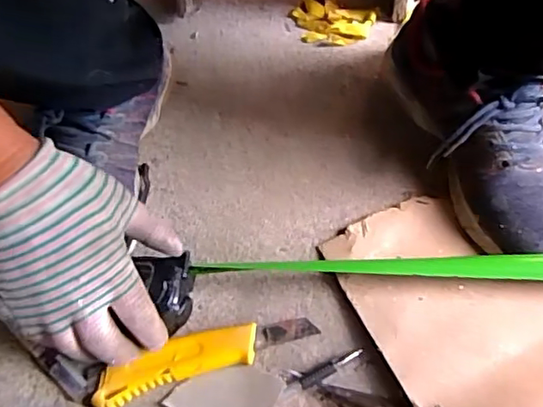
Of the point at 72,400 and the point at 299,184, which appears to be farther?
the point at 299,184

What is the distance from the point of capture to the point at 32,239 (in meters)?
0.379

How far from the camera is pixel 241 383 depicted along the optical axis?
1.444ft

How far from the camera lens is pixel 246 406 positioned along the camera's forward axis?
42.6 centimetres

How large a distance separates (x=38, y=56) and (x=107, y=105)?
0.108 meters

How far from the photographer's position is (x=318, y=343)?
0.456 metres

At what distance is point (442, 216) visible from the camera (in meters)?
0.506

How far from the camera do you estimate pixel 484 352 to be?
1.427 ft

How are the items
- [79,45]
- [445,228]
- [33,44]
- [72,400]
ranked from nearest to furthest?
[33,44] → [79,45] → [72,400] → [445,228]

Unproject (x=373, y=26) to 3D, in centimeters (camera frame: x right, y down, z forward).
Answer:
(11.2, -19.5, 63.7)

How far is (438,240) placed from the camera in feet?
1.630

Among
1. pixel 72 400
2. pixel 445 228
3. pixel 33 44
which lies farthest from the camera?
pixel 445 228

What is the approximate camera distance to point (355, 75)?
23.95 inches

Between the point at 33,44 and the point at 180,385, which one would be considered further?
the point at 180,385

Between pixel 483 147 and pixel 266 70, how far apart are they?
25.4 cm

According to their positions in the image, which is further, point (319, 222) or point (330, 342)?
point (319, 222)

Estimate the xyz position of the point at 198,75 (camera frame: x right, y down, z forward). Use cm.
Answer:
(-7.7, -13.5, 61.8)

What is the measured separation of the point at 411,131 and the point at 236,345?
28.0 centimetres

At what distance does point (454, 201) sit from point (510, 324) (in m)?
0.115

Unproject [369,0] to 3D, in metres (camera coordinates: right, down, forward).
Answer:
(0.115, -0.237, 0.679)

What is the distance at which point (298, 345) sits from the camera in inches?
18.02

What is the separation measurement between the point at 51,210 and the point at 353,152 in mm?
287

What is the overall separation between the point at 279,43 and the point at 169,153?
182 mm
